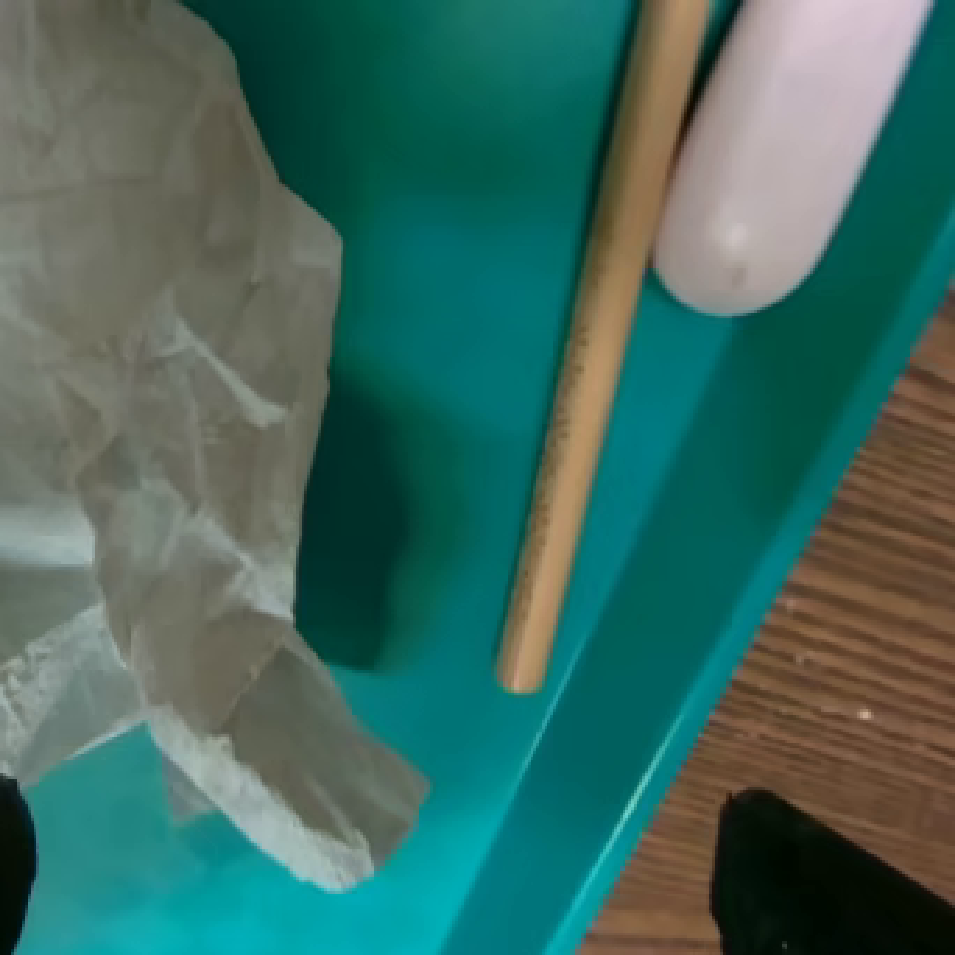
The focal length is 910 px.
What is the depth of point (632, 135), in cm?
10.8
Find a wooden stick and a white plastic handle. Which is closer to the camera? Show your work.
Wooden stick: pixel (551, 545), depth ≈ 13.3 cm
White plastic handle: pixel (805, 82), depth ≈ 10.3 cm
Compare the depths: 10.3 < 13.3
Answer: white plastic handle
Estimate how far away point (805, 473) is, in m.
0.119
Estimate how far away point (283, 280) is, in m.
0.099
